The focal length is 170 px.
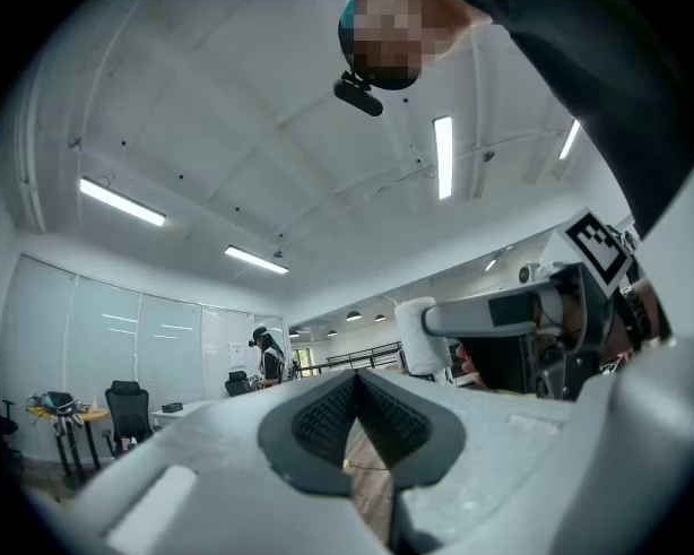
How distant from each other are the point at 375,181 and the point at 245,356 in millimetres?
3896

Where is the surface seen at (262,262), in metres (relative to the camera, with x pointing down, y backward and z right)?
(-0.237, -2.538, -1.334)

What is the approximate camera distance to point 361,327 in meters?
5.790

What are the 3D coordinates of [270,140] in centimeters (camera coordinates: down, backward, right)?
(-170.0, -168.3, -94.4)

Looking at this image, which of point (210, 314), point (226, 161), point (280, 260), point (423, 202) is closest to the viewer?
point (226, 161)

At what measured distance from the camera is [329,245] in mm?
3976

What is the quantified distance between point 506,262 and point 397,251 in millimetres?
4850

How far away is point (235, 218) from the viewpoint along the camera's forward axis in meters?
2.425

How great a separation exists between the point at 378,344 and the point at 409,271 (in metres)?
3.322

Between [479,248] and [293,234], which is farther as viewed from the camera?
[293,234]

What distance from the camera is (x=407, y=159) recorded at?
7.420 ft

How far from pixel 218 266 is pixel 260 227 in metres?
1.153

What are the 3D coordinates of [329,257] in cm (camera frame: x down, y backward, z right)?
(-48.0, -396.5, -41.2)

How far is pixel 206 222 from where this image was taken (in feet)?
7.498

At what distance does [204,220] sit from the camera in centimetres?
224.8

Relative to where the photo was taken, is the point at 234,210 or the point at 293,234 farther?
the point at 293,234

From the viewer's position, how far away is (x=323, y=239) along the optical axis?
12.061ft

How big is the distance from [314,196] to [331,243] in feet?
4.707

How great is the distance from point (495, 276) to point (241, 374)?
7.544 metres

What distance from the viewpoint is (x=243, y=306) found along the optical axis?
3110 mm

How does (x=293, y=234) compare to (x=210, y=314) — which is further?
(x=293, y=234)

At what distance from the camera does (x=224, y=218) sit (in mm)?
2233

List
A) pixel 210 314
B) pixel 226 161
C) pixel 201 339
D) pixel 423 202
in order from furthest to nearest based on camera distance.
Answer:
pixel 423 202
pixel 210 314
pixel 201 339
pixel 226 161
